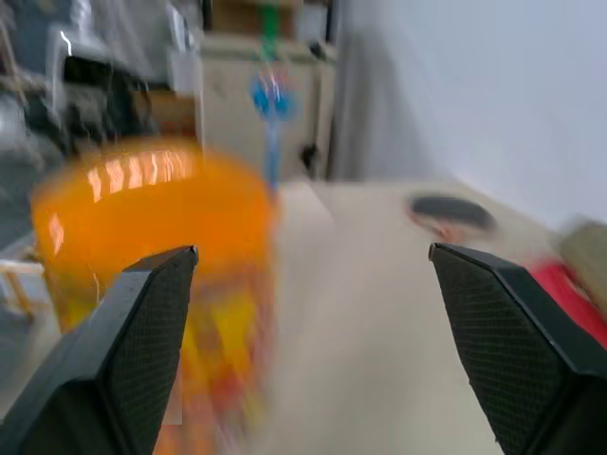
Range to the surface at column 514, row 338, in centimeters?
6.7 cm
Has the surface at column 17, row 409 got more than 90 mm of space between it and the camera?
No
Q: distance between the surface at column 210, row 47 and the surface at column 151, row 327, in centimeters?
96.7 cm
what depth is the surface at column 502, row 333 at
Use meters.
0.071 m
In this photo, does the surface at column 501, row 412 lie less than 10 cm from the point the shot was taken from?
Yes
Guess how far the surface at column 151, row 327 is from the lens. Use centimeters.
7.1 cm
